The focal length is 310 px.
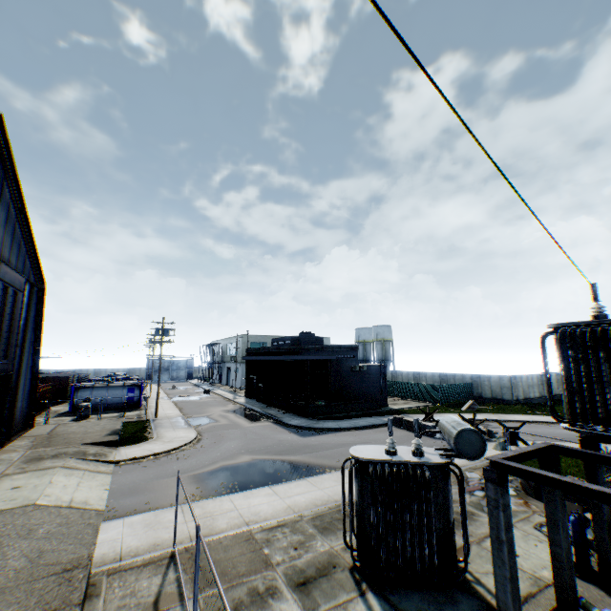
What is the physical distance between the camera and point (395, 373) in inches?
2064

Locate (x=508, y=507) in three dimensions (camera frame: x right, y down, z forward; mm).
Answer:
(4047, 4028, 6094)

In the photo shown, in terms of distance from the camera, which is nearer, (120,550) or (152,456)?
(120,550)

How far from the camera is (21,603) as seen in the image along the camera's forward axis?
6633mm

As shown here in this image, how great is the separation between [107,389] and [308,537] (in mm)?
33753

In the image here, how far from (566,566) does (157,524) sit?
11804 mm

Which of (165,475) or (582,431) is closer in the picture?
(582,431)

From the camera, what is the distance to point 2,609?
6.48 m

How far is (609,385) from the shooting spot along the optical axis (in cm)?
711

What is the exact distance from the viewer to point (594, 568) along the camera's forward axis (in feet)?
27.4

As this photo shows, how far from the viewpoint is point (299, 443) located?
21.4 m

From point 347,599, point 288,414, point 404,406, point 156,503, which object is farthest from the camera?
point 404,406

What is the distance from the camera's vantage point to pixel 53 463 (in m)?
15.6

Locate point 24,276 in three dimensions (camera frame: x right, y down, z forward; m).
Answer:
(-18.05, -1.87, 19.61)

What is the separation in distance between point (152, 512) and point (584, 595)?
522 inches

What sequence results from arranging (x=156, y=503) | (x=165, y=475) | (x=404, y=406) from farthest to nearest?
(x=404, y=406) > (x=165, y=475) > (x=156, y=503)

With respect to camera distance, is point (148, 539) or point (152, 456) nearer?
point (148, 539)

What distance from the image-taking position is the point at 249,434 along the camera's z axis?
23.9 meters

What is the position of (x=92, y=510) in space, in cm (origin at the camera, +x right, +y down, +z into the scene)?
(-829, 796, 1188)

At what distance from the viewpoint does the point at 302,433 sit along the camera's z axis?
24125mm

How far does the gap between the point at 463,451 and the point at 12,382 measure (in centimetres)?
2590

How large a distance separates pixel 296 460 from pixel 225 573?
9.91 metres

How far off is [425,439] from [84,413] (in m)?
31.3
